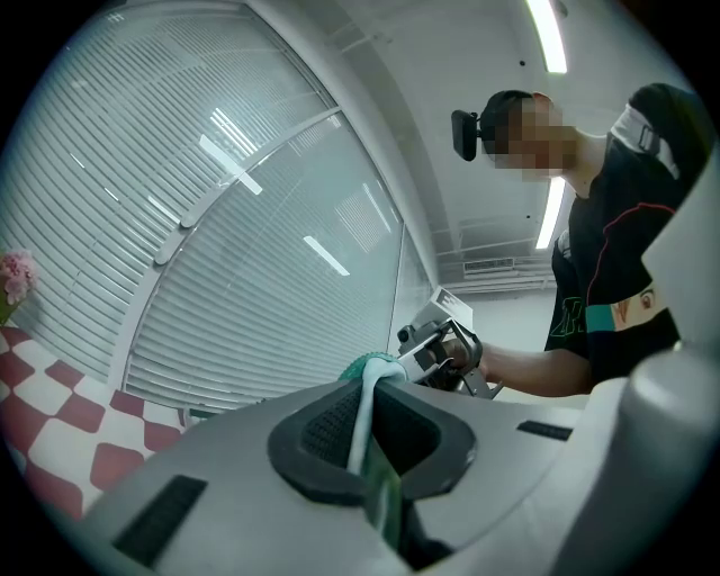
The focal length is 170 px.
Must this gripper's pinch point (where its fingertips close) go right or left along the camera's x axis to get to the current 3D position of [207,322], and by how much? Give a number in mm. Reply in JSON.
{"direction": "left", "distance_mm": 373}

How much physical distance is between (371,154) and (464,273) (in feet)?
8.586

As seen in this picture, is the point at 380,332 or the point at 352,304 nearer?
the point at 352,304

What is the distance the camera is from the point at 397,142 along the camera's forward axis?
5.516 ft

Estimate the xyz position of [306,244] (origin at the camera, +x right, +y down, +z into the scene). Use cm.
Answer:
(-20.2, -16.9, 59.7)

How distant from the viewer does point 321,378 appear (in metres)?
0.604

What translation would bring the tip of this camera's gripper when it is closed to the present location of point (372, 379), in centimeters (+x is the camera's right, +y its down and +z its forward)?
(-0.1, 0.2, -1.1)

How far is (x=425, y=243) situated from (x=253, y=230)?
224.1 centimetres

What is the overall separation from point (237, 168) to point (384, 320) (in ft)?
3.295

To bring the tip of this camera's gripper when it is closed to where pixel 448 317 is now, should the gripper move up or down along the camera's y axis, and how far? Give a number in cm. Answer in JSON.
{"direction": "up", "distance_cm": 2.2}

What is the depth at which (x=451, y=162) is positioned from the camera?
167.3 cm

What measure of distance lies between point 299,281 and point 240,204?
0.306m

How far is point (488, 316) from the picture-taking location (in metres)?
2.666

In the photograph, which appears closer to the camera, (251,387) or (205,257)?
(205,257)

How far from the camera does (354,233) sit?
86.3 centimetres

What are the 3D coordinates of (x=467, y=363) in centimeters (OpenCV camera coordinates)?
(11.4, 7.9, 15.8)

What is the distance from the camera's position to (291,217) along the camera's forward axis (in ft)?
1.792

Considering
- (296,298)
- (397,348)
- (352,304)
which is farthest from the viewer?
(397,348)

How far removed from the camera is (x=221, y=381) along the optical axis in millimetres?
322

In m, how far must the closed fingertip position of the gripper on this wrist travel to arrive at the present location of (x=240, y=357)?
0.440

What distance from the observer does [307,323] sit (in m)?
0.581

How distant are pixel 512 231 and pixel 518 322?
156.4 centimetres

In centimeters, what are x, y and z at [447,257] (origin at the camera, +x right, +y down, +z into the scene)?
(164.8, -64.6, 303.9)

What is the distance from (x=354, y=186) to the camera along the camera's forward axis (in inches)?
35.38

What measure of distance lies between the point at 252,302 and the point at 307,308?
199 millimetres

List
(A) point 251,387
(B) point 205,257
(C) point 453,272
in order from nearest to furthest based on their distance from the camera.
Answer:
(B) point 205,257
(A) point 251,387
(C) point 453,272

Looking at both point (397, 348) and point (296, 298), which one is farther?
point (397, 348)
